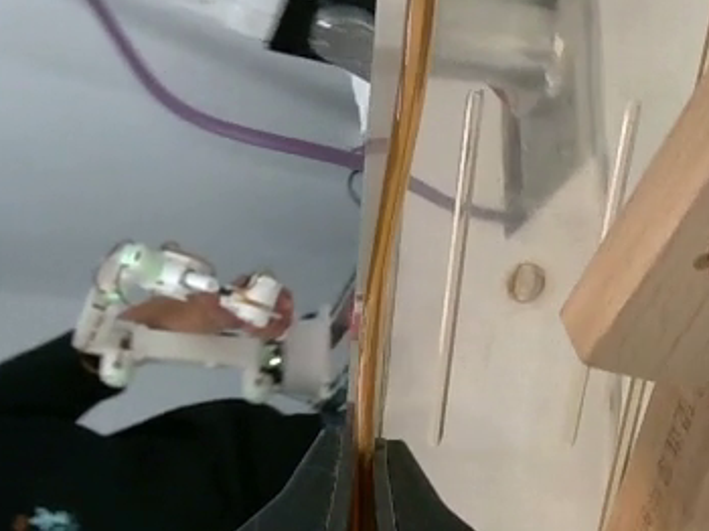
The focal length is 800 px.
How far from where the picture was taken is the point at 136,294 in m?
1.06

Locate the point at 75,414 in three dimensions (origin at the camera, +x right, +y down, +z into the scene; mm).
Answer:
(-472, 253, 1339)

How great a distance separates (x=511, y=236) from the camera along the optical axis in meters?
0.17

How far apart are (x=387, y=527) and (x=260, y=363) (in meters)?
1.20

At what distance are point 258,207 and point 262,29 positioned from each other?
4.612 feet

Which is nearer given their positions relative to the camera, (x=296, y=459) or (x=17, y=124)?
(x=296, y=459)

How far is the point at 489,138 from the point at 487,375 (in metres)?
0.05

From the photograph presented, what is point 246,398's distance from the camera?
1.37m

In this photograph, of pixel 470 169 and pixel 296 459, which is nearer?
pixel 470 169

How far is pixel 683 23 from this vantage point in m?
0.16

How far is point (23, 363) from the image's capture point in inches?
52.58

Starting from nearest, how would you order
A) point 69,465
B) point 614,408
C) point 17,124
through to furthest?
point 614,408 < point 69,465 < point 17,124

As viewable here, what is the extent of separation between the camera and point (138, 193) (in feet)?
6.02

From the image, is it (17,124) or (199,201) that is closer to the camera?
(17,124)

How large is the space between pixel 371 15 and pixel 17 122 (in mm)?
1430

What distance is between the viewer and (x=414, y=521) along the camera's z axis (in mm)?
97

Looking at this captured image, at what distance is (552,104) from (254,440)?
119.3 centimetres

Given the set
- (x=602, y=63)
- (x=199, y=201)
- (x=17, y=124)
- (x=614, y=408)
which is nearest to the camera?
(x=602, y=63)

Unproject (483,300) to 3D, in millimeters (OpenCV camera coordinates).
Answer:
(27, 8, 169)

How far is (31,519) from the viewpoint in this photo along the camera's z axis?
117.7 cm

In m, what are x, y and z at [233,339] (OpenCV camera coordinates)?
(-0.193, 0.120, 1.280)

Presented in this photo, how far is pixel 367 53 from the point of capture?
440 millimetres

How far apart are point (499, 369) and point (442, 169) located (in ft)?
0.15
